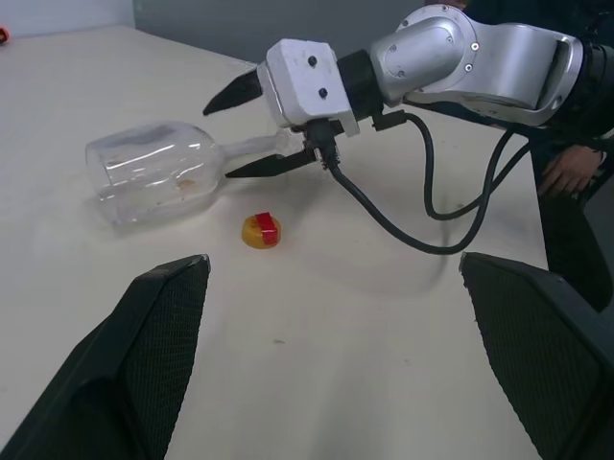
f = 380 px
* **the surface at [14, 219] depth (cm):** 27.0
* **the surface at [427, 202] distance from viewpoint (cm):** 33.6
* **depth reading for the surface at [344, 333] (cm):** 23.6
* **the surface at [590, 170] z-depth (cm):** 93.0
